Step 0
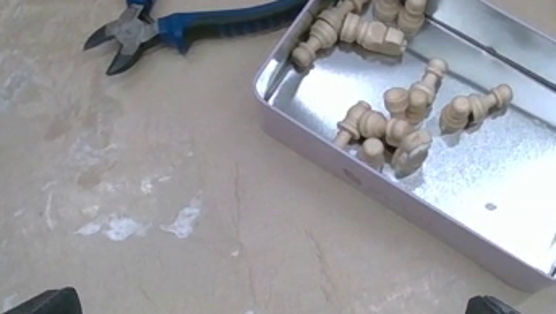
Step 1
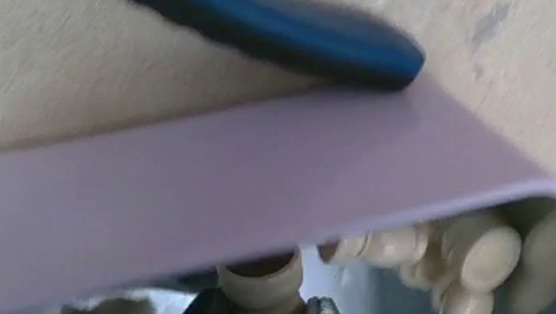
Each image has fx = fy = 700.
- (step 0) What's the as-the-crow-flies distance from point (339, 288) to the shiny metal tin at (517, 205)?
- 112 millimeters
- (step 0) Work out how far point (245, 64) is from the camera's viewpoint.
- 428 millimeters
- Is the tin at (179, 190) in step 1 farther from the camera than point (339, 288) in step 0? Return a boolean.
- false
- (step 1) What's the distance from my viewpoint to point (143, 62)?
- 133 millimeters
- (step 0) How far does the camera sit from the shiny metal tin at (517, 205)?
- 392 millimeters
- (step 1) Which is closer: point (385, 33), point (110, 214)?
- point (110, 214)
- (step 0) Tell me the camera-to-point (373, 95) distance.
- 416 millimeters
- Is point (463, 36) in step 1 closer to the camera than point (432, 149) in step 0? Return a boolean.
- true
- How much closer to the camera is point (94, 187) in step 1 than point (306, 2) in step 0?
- 306 millimeters
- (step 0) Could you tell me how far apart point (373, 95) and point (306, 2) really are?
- 69 millimeters
